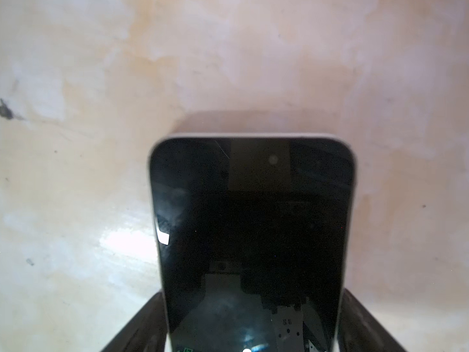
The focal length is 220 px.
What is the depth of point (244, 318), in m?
0.085
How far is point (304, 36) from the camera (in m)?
0.072
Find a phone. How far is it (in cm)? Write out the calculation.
Pixel: (252, 211)
Edge pixels: (158, 258), (344, 258)
Size in pixels = 344 - 158 = 186 px
Real size ≈ 6.9 cm
Distance from the camera = focal length · real size / size in pixels = 220 · 6.9 / 186 = 8.2 cm
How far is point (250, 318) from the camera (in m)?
0.085
